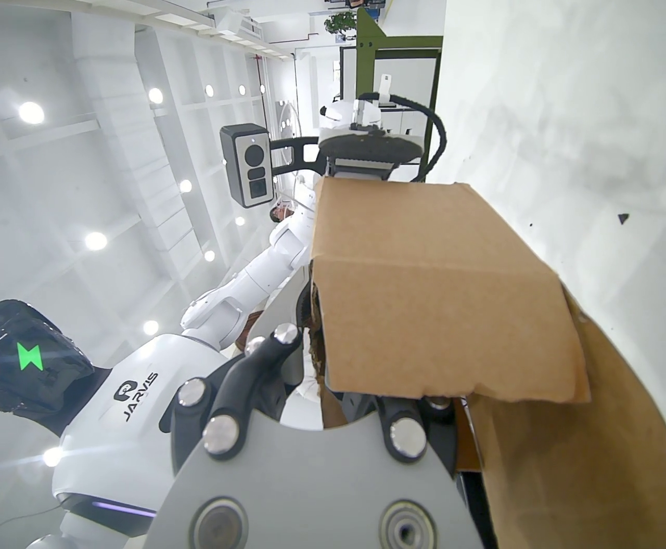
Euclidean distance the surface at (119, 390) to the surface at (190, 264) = 5.03 m
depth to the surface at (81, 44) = 2.82 m
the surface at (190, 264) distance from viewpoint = 4.76 m
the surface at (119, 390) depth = 0.34 m
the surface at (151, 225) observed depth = 4.13 m
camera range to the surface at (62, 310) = 2.96 m
